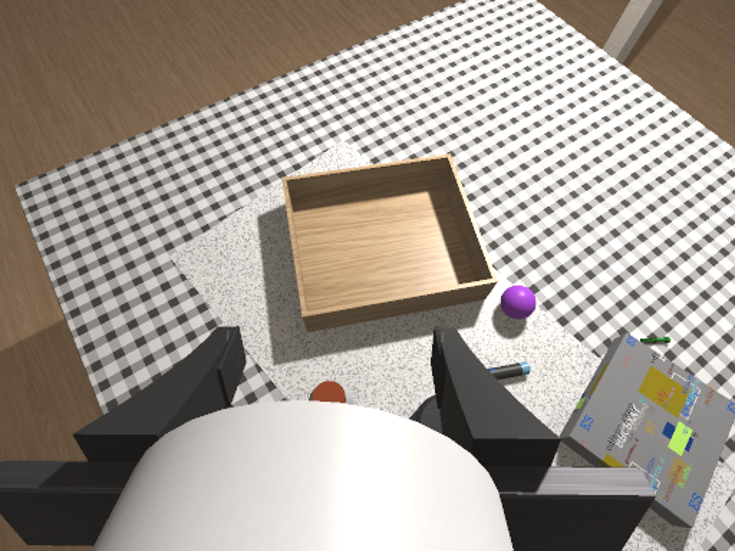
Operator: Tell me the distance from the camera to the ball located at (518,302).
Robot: Roughly 50.6 centimeters.
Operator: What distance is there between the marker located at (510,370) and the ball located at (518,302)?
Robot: Roughly 8.2 centimeters.
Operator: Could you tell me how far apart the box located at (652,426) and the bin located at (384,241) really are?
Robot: Roughly 37.7 centimeters.
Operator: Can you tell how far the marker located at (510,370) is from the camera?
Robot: Roughly 49.5 centimeters.
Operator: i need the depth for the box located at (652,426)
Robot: Roughly 45.7 centimeters.
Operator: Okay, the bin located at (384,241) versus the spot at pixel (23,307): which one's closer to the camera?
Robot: The bin located at (384,241).
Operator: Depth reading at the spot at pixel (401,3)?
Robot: Roughly 209.3 centimeters.
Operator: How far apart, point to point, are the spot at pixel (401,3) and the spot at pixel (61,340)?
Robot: Roughly 207.2 centimeters.
